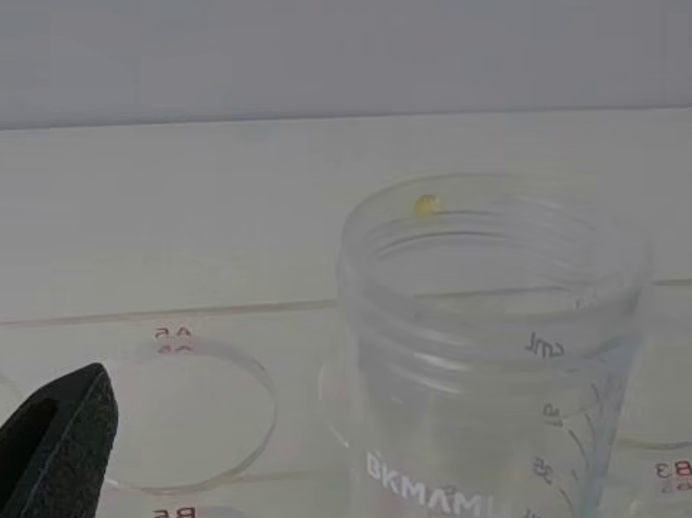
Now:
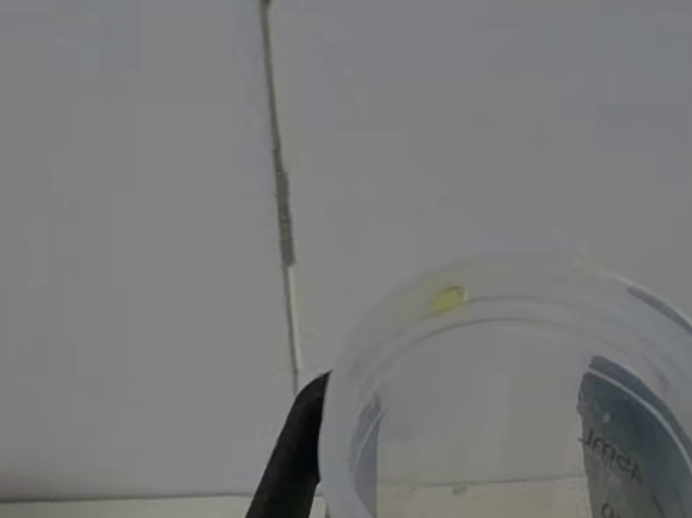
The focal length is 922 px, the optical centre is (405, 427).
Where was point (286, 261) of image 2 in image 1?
out of view
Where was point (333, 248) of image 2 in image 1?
out of view
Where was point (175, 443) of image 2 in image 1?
out of view
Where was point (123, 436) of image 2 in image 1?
out of view
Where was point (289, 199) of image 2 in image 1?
out of view
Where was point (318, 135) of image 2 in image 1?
out of view
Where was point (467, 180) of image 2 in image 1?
out of view
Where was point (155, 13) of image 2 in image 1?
out of view
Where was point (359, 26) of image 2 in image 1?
out of view
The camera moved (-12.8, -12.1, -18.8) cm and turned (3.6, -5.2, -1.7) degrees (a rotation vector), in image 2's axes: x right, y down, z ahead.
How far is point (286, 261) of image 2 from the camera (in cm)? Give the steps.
Match in image 1: out of view, so can't triangulate
Depth by eye ≈ 38.5 cm
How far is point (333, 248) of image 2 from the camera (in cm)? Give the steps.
Match in image 1: out of view, so can't triangulate
Depth by eye ≈ 38.2 cm
